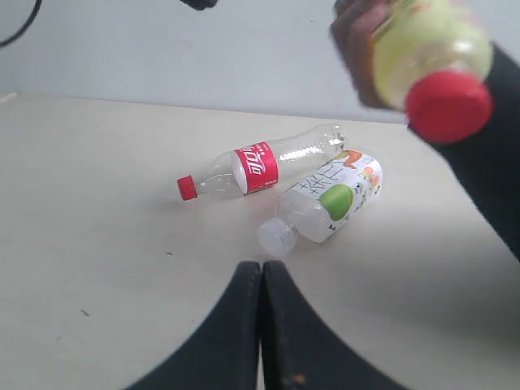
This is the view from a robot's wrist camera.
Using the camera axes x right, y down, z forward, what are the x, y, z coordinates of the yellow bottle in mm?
(88, -64, 204)
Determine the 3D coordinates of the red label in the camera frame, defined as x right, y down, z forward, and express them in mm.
(-3, -29, 543)
